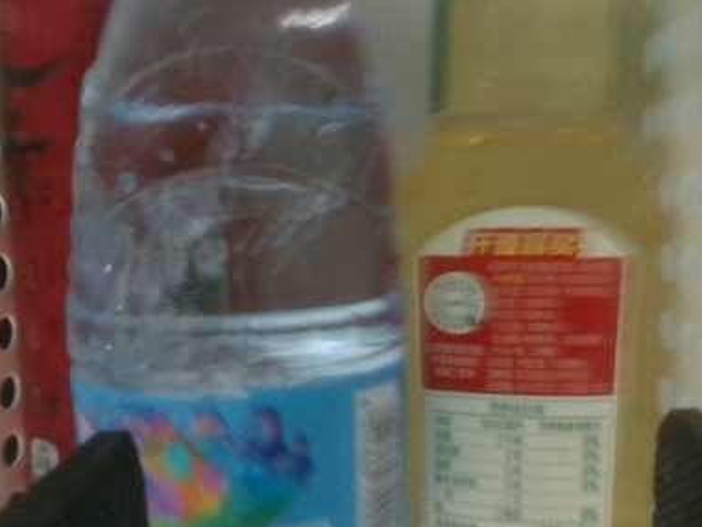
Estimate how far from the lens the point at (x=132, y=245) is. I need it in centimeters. about 18.1 centimeters
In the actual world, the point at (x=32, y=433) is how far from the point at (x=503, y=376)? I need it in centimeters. about 12.2 centimeters
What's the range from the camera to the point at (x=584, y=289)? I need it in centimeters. about 20.6 centimeters
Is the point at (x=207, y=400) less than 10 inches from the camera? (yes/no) yes
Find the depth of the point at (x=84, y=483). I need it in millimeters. about 100 millimeters
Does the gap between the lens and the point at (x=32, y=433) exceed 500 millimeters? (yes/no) no
